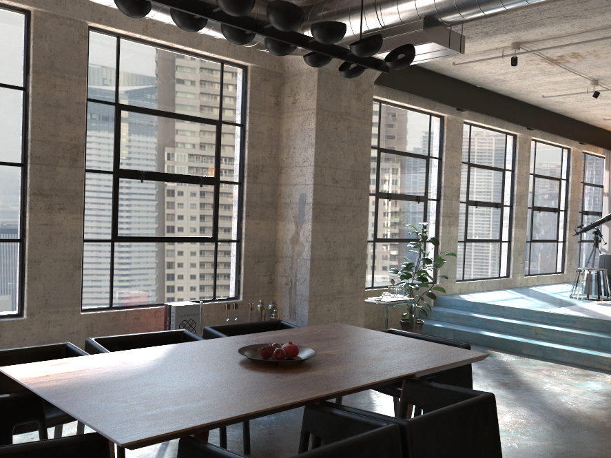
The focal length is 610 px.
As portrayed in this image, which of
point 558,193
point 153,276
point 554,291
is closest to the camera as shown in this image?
point 153,276

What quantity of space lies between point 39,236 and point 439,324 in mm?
5359

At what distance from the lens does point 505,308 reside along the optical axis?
27.1 ft

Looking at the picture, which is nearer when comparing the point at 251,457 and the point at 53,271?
the point at 251,457

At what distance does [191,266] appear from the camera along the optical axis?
6.25 m

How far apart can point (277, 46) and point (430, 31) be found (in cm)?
205

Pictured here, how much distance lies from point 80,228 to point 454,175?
5.89 m

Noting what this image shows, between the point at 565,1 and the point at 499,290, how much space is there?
616cm

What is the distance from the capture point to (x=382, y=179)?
8.28 metres

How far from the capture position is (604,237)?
13.2 metres

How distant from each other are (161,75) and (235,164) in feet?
3.95

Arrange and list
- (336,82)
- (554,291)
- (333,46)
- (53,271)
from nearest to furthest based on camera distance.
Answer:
(333,46) → (53,271) → (336,82) → (554,291)

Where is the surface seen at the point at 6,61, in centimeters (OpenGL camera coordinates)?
(-241, 135, -498)

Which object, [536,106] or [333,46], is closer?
[333,46]

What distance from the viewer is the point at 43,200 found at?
203 inches

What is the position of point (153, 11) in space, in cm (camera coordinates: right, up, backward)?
(-126, 180, -511)

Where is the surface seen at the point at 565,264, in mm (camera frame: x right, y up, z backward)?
(5264, -726, -12291)

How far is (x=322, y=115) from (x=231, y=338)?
334 centimetres

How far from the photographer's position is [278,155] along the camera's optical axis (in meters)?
6.90

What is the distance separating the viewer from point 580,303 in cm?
886

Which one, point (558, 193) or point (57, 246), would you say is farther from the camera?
point (558, 193)

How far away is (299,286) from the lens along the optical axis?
6627 millimetres

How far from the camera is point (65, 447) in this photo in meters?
2.21
